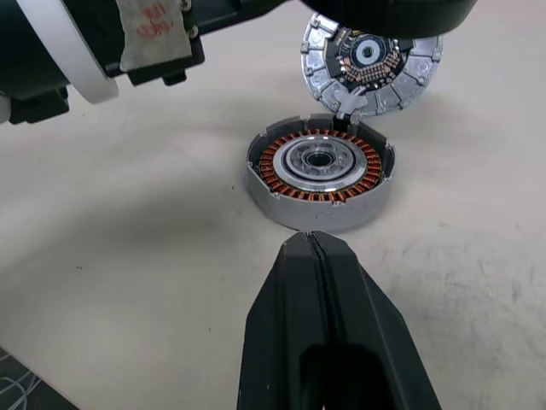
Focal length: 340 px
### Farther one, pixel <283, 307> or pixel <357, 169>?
pixel <357, 169>

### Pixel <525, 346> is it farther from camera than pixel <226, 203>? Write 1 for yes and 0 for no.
0

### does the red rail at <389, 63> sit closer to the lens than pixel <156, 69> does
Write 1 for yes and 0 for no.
no red rail in view

